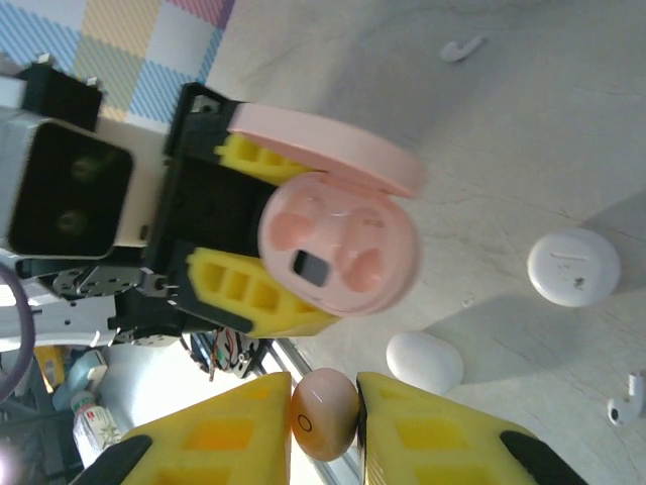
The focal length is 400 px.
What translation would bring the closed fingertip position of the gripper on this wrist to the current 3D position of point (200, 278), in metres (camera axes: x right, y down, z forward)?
(-0.046, -0.022, 0.058)

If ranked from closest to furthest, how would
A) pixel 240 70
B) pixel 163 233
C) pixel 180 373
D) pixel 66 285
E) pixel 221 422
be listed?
pixel 221 422 → pixel 163 233 → pixel 66 285 → pixel 240 70 → pixel 180 373

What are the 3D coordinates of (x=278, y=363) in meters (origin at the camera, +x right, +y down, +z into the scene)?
(-0.046, 0.136, 0.452)

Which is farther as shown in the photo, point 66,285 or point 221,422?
point 66,285

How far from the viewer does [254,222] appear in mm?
194

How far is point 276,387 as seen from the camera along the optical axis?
81mm

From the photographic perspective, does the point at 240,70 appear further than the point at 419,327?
Yes

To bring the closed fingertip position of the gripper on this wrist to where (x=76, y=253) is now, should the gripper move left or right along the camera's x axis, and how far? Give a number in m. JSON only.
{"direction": "left", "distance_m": 0.083}

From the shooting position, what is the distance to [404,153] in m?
0.093

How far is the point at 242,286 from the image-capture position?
0.145 m

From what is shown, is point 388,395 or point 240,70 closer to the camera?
point 388,395

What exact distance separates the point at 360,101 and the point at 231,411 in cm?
36.8

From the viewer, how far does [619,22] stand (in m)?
0.250

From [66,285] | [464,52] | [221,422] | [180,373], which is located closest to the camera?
[221,422]

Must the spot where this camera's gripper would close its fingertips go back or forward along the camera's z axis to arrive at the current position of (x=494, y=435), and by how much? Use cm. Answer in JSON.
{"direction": "back", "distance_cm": 3.1}

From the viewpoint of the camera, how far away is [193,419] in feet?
0.226

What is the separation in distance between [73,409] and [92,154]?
2.748ft

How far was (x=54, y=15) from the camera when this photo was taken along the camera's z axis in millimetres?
508

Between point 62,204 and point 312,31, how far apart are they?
40.4 cm

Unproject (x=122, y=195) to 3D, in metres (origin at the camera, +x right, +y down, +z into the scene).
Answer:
(-0.071, -0.018, 0.143)

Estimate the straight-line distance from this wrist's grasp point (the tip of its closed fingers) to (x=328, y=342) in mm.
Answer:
315

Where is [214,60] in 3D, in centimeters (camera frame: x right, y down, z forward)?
(-15.7, -27.8, 59.6)

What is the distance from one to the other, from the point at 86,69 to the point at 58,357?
0.544m

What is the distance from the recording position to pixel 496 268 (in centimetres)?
29.2

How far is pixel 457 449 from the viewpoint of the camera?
0.060 m

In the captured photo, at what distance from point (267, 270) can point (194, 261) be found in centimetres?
3.2

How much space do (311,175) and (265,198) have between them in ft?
0.207
